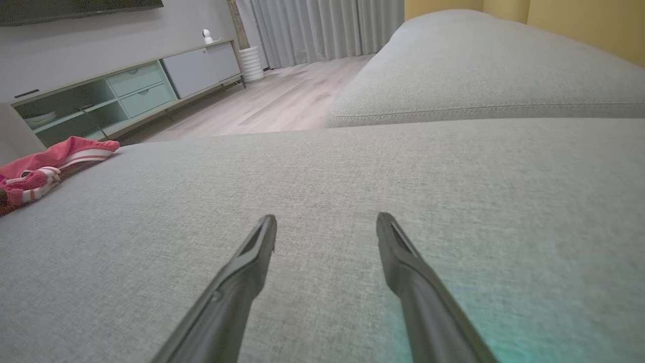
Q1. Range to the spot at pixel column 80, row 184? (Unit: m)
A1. About 0.294m from the camera.

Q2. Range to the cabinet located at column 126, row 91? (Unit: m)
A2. About 1.700m from the camera.

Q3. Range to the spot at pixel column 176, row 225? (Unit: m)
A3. About 0.169m from the camera.

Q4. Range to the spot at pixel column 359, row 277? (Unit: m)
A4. About 0.108m from the camera.

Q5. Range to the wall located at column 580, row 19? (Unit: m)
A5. About 0.602m from the camera.

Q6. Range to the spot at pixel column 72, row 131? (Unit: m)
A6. About 1.525m from the camera.

